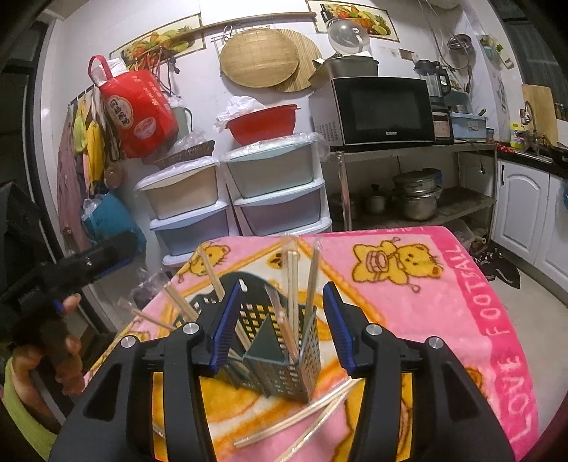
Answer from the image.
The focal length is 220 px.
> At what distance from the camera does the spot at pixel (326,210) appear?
34.0 in
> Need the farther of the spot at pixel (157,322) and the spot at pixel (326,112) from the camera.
The spot at pixel (326,112)
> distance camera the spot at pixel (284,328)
5.4 in
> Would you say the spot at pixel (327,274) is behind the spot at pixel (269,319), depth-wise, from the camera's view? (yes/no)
Yes
